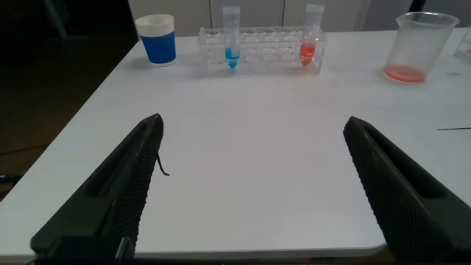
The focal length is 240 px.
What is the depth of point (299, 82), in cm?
45.1
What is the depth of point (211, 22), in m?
1.305
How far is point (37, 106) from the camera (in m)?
1.847
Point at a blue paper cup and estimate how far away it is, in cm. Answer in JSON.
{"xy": [154, 25], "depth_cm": 45.6}
